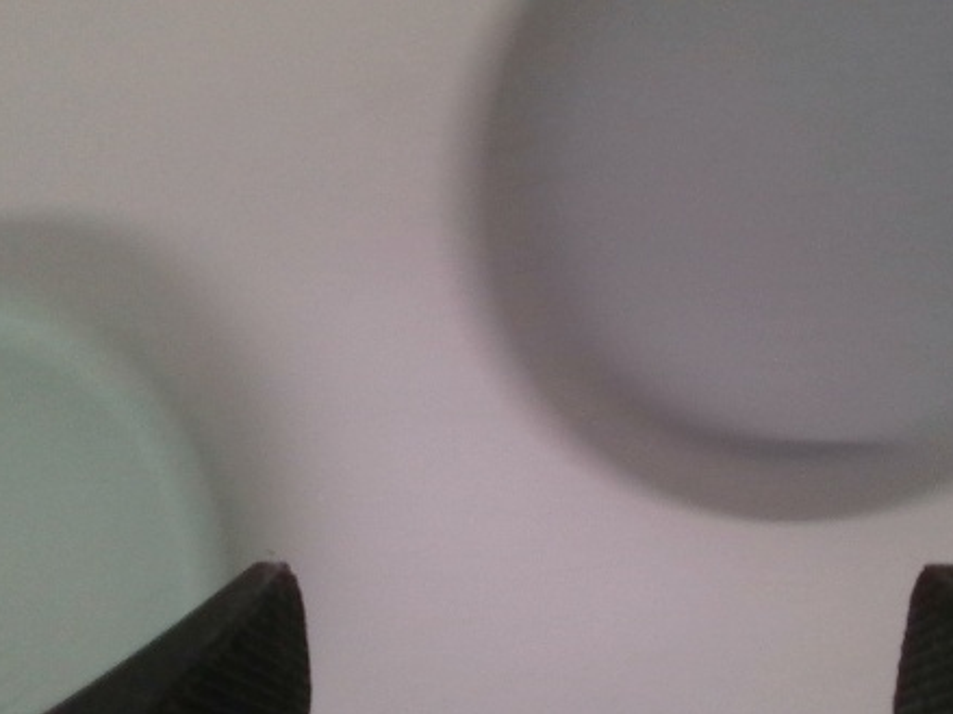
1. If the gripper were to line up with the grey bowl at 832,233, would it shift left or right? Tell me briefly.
The answer is right.
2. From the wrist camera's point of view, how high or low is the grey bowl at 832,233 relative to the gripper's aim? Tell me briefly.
Estimate: 1.5cm up.
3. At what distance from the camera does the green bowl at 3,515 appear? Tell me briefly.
Looks like 29.7cm.
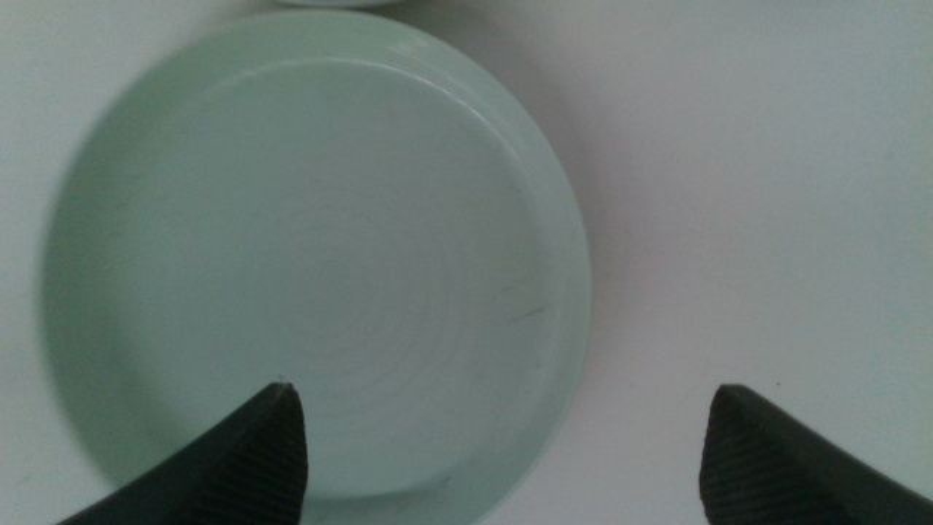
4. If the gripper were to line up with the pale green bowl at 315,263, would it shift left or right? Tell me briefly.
The answer is left.
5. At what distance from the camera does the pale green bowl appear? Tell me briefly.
Looks like 23.7cm.
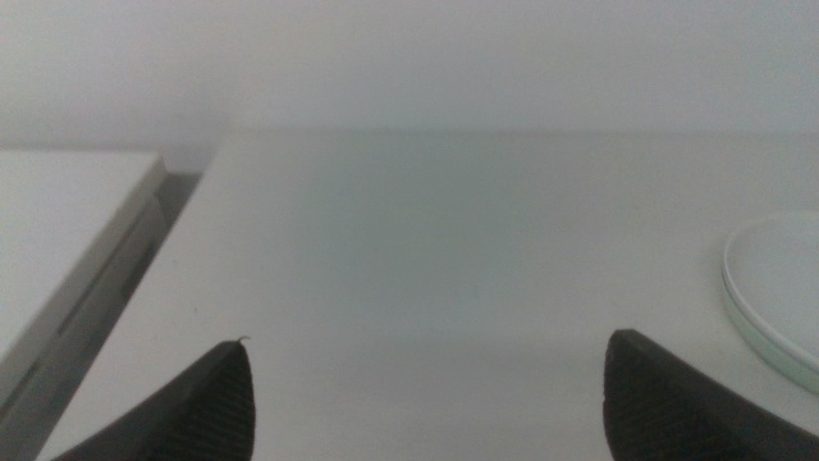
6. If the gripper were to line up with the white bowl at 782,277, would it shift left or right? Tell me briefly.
The answer is right.
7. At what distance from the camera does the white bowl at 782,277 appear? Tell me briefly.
Looks like 43.4cm.
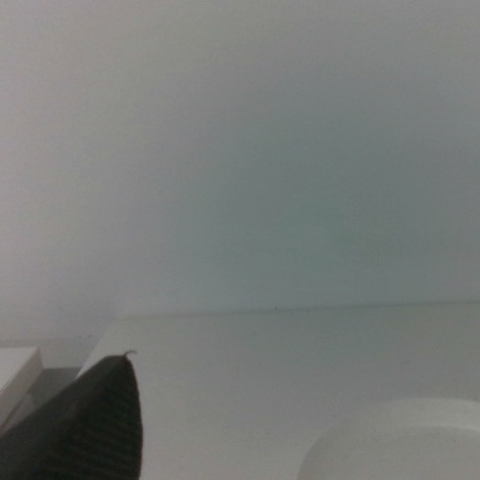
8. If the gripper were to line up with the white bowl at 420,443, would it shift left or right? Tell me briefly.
The answer is right.
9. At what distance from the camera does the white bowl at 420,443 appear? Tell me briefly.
Looks like 44.7cm.
